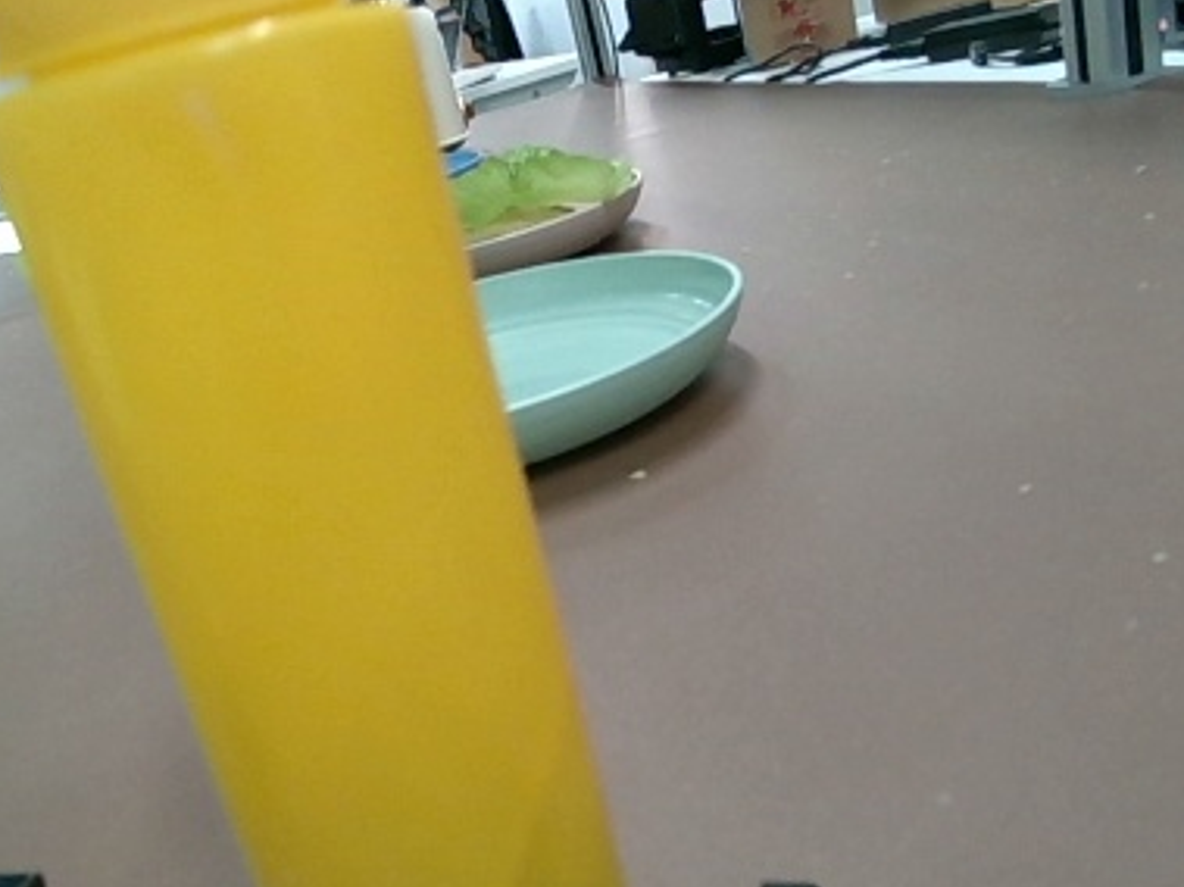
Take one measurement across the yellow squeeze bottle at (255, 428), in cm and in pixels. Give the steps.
True size ≈ 4.2 cm
Opposite edges: (102, 468), (492, 368)
Size in the image = sqrt((492 - 102)^2 + (468 - 368)^2) = 403 px
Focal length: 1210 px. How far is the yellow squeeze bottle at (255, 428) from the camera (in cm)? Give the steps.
Depth = focal length * true size / size in the image = 1210 * 4.2 / 403 = 12.6 cm
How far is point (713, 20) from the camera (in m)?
1.689
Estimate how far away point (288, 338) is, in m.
0.115
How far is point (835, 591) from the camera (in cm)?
25.8
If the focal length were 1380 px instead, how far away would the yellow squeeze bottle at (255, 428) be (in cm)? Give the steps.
Depth = focal length * true size / size in the image = 1380 * 4.2 / 403 = 14.4 cm
